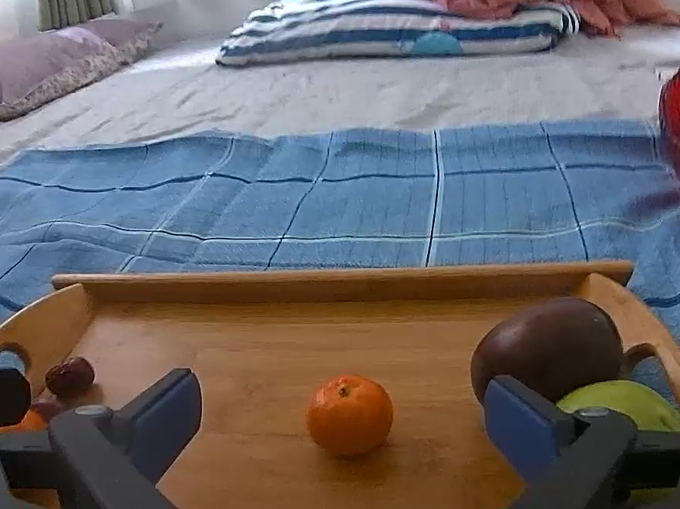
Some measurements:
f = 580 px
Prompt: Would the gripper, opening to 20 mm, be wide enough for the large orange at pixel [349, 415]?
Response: no

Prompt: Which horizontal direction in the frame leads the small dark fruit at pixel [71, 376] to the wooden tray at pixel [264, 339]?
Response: right

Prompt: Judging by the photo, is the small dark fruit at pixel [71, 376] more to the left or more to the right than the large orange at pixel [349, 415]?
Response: left

